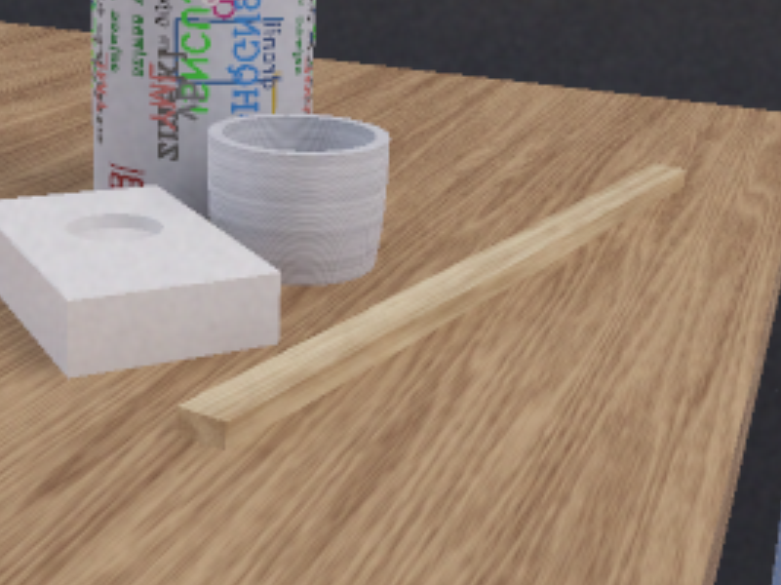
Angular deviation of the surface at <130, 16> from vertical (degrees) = 0
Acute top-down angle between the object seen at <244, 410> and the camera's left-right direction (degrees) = 58
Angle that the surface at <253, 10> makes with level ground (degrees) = 90
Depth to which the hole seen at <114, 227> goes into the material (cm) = 0.4
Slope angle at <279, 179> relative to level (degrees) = 89
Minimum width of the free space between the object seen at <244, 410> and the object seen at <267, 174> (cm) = 2.5
